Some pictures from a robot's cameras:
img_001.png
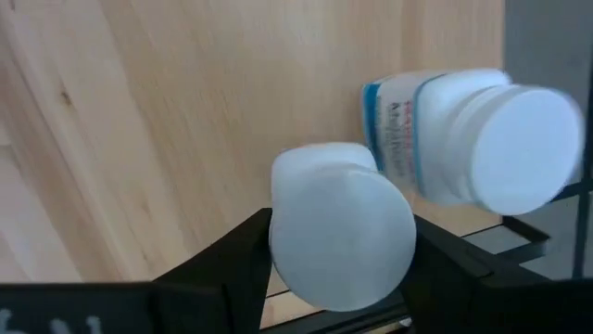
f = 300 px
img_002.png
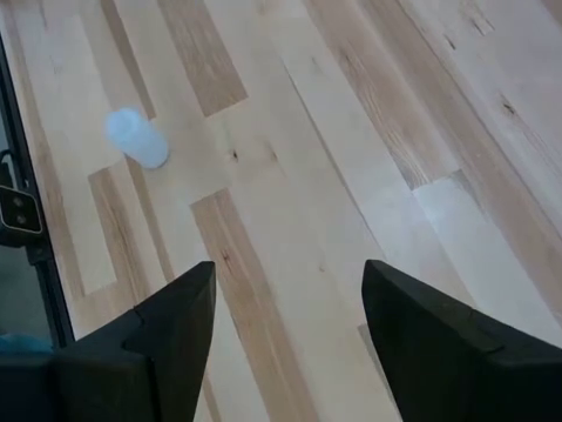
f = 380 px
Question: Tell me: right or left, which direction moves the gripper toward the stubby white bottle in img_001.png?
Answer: Right.

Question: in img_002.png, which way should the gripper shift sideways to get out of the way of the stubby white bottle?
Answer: Right.

